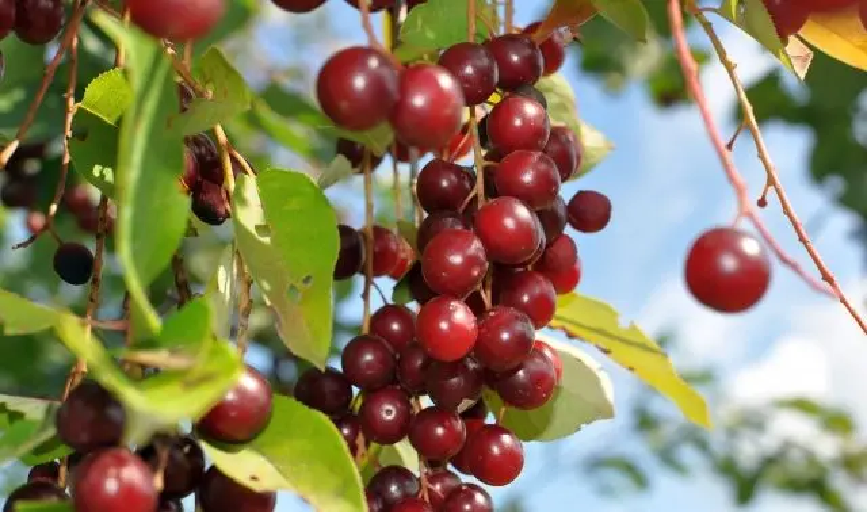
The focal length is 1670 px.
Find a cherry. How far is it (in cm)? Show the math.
Pixel: (728, 270)
Edge pixels: (698, 239), (757, 301)
Size in the image = sqrt((757 - 698)**2 + (301 - 239)**2) = 86 px
Actual size ~ 1.0 cm
Depth = focal length * actual size / size in the image = 1670 * 1.0 / 86 = 19.4 cm
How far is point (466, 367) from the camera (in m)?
0.239
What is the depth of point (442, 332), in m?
0.229
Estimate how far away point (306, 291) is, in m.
0.218
